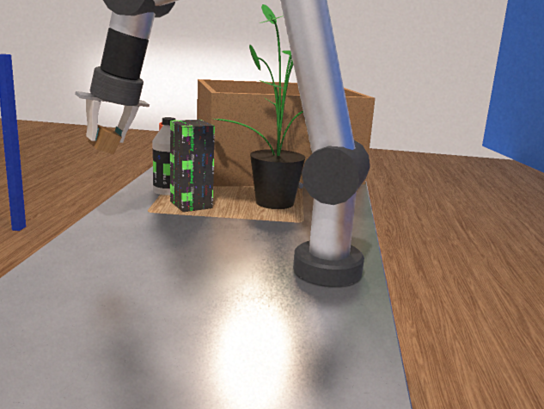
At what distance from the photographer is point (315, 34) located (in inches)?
28.60

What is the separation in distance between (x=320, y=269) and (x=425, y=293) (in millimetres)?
1936

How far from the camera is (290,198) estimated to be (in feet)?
3.72

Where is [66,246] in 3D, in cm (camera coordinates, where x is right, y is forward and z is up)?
(-34.2, 89.1, -7.0)

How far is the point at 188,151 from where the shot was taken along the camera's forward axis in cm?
104.5

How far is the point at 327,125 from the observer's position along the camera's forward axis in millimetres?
754

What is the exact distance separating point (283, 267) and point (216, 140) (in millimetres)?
466

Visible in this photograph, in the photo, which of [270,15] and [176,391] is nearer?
[176,391]

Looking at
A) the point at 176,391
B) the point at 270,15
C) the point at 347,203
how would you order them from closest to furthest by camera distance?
1. the point at 176,391
2. the point at 347,203
3. the point at 270,15

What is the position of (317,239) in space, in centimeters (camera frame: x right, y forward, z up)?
(7.0, 81.2, -5.4)

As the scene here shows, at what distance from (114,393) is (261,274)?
32.7 centimetres

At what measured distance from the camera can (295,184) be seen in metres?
1.12

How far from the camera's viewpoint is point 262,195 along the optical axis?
1125 mm

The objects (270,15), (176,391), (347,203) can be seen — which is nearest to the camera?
(176,391)

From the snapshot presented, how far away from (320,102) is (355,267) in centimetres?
25.2

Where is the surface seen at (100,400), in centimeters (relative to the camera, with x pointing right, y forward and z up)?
(-17.3, 54.1, -19.7)

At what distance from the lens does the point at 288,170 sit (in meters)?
1.09

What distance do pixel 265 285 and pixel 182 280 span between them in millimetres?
124

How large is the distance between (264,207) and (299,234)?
0.522 ft

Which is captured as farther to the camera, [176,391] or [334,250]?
[334,250]

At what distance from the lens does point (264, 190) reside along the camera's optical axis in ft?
3.67

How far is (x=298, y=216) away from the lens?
109.5cm

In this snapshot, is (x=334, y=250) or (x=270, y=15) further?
(x=270, y=15)
